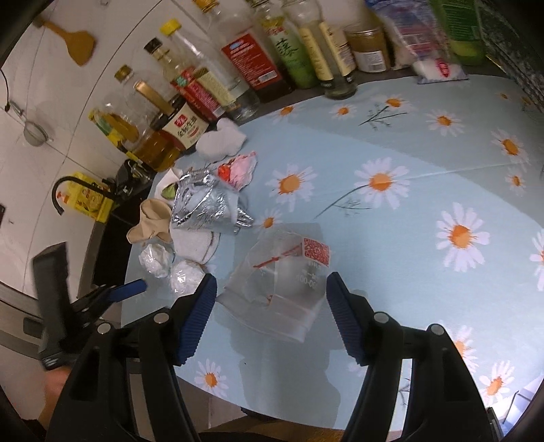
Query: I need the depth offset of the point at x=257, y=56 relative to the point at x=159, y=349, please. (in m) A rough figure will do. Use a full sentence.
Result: The camera's distance to the point at x=257, y=56 is greater than its distance to the point at x=159, y=349 by 0.21 metres.
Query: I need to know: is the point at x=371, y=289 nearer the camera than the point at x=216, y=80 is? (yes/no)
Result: Yes
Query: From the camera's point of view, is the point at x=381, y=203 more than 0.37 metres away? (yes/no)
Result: No
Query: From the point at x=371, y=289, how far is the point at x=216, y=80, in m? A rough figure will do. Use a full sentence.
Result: From the point at x=371, y=289 to the point at x=216, y=80 it is 0.36 metres.
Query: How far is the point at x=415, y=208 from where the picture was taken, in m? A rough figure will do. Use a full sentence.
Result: The photo places the point at x=415, y=208 at a depth of 0.16 metres.
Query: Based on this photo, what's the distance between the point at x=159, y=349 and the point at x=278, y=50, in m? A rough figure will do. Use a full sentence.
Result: The point at x=159, y=349 and the point at x=278, y=50 sit about 0.39 metres from each other.
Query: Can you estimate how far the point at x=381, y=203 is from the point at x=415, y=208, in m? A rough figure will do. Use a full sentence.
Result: The estimated distance from the point at x=381, y=203 to the point at x=415, y=208 is 0.03 metres.
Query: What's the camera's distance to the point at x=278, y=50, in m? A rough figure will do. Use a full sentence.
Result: Measured from the camera, the point at x=278, y=50 is 0.25 metres away.
